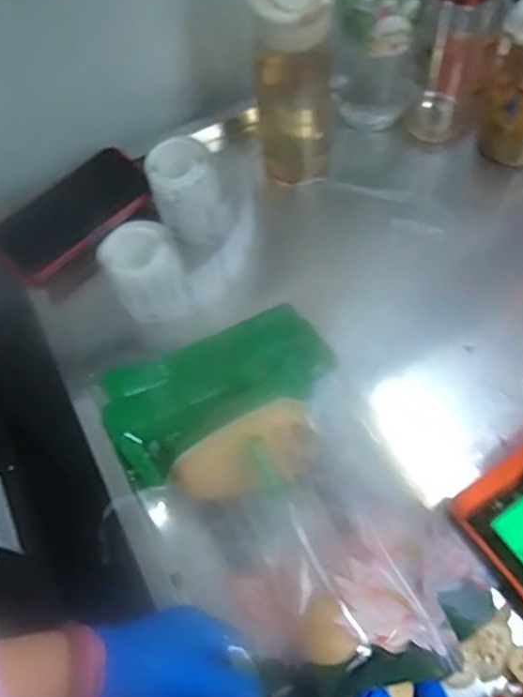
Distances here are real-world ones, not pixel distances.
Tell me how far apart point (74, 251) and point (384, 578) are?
426mm

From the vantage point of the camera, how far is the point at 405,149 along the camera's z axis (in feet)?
2.48

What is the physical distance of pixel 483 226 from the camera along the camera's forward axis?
83.0cm

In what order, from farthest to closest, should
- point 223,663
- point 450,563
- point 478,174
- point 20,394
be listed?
point 20,394 > point 478,174 > point 450,563 > point 223,663

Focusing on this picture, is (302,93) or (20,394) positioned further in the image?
(20,394)

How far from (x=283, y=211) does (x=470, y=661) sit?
48.8 cm

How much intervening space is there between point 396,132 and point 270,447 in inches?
16.85

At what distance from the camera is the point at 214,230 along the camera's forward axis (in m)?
0.66

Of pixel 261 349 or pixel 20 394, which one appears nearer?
pixel 261 349

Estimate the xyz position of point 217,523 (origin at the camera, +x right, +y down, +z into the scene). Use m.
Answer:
(-0.036, 0.145, 0.541)

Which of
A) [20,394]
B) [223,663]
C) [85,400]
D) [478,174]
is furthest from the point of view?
[20,394]

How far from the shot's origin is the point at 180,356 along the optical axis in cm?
62.3

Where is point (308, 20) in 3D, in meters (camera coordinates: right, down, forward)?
(0.038, -0.267, 0.545)

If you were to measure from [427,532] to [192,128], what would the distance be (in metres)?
0.49

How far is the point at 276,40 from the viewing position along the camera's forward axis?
1.835ft

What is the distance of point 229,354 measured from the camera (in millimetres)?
618

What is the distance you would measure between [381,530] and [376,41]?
0.44 m

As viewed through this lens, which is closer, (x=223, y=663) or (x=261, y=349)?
(x=223, y=663)

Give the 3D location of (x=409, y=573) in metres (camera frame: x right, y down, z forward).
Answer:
(0.110, 0.167, 0.480)

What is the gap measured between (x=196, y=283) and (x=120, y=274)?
7.1 centimetres

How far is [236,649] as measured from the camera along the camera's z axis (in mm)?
460

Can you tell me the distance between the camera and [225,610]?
0.51m

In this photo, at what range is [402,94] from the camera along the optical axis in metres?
0.71
